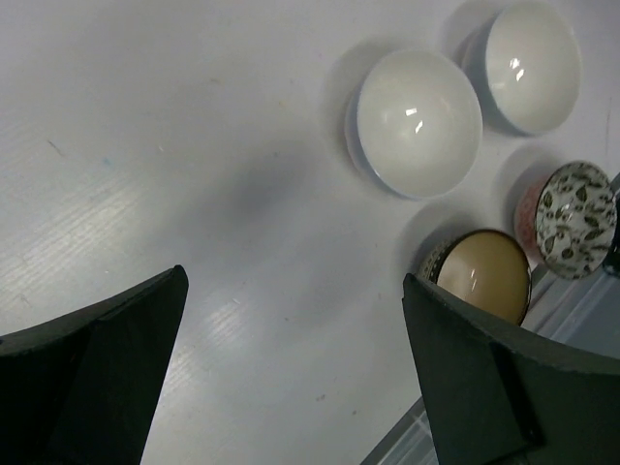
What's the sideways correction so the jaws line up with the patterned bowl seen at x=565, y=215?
11.5 in to the right
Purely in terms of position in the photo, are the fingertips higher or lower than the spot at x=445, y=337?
higher
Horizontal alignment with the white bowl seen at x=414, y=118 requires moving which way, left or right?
right
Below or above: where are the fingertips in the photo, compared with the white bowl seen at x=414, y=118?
below
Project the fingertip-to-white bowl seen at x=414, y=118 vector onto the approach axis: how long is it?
8.8 in
